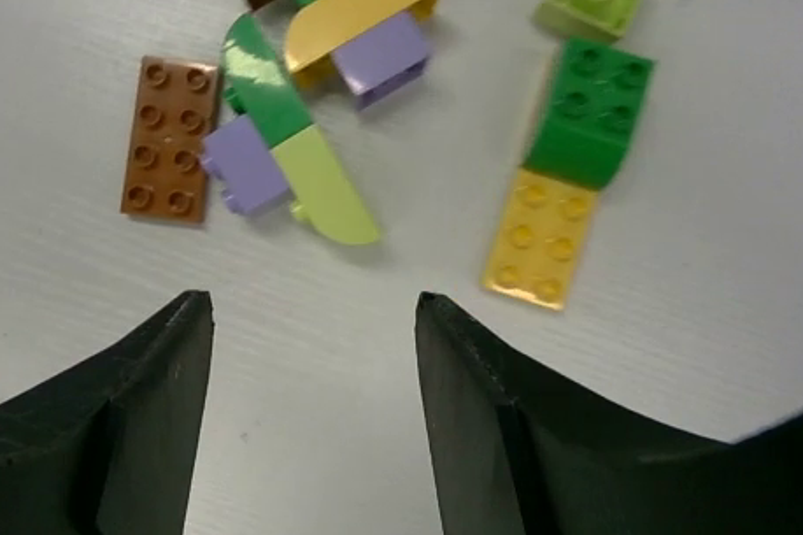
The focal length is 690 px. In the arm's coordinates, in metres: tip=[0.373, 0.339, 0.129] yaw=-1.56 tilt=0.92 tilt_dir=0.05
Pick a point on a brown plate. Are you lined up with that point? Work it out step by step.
Brown plate: pixel (172, 137)
Where the gripper would land if lowered straight down: (333, 285)
Offset right in the picture ≈ -0.061 m
Offset up in the picture ≈ 0.058 m
Picture right, in the arm's axes = (cos(yaw), sin(yaw)) = (cos(-1.56), sin(-1.56)) = (0.011, -1.000)
Picture up, in the arm's axes = (-sin(yaw), cos(yaw)) = (1.000, 0.011)
Move = offset right × picture right + offset up × picture up = -0.061 × (0.011, -1.000) + 0.058 × (1.000, 0.011) = (0.057, 0.062) m
Target = tip + move = (0.373, 0.339) + (0.057, 0.062) = (0.430, 0.401) m
Length of the move = √(0.057² + 0.062²) = 0.084 m
Lined up (within 0.02 m)? 0.084 ≥ 0.02, so no
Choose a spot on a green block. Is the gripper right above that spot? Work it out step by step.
Green block: pixel (593, 113)
Where the gripper would land if lowered straight down: (333, 285)
Offset right in the picture ≈ 0.093 m
Offset up in the picture ≈ 0.061 m
Picture right, in the arm's axes = (cos(yaw), sin(yaw)) = (cos(-1.56), sin(-1.56)) = (0.011, -1.000)
Picture up, in the arm's axes = (-sin(yaw), cos(yaw)) = (1.000, 0.011)
Move = offset right × picture right + offset up × picture up = 0.093 × (0.011, -1.000) + 0.061 × (1.000, 0.011) = (0.062, -0.092) m
Target = tip + move = (0.373, 0.339) + (0.062, -0.092) = (0.435, 0.247) m
Length of the move = √(0.062² + (-0.092)²) = 0.111 m
Lined up (within 0.02 m)? 0.111 ≥ 0.02, so no
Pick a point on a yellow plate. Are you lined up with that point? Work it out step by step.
Yellow plate: pixel (540, 237)
Where the gripper would land if lowered straight down: (333, 285)
Offset right in the picture ≈ 0.079 m
Offset up in the picture ≈ 0.018 m
Picture right, in the arm's axes = (cos(yaw), sin(yaw)) = (cos(-1.56), sin(-1.56)) = (0.011, -1.000)
Picture up, in the arm's axes = (-sin(yaw), cos(yaw)) = (1.000, 0.011)
Move = offset right × picture right + offset up × picture up = 0.079 × (0.011, -1.000) + 0.018 × (1.000, 0.011) = (0.019, -0.079) m
Target = tip + move = (0.373, 0.339) + (0.019, -0.079) = (0.392, 0.260) m
Length of the move = √(0.019² + (-0.079)²) = 0.081 m
Lined up (within 0.02 m)? 0.081 ≥ 0.02, so no
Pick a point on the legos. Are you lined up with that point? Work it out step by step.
Legos: pixel (335, 23)
Where the gripper would land if lowered straight down: (333, 285)
Offset right in the picture ≈ 0.003 m
Offset up in the picture ≈ 0.094 m
Picture right, in the arm's axes = (cos(yaw), sin(yaw)) = (cos(-1.56), sin(-1.56)) = (0.011, -1.000)
Picture up, in the arm's axes = (-sin(yaw), cos(yaw)) = (1.000, 0.011)
Move = offset right × picture right + offset up × picture up = 0.003 × (0.011, -1.000) + 0.094 × (1.000, 0.011) = (0.094, -0.002) m
Target = tip + move = (0.373, 0.339) + (0.094, -0.002) = (0.467, 0.337) m
Length of the move = √(0.094² + (-0.002)²) = 0.094 m
Lined up (within 0.02 m)? 0.094 ≥ 0.02, so no
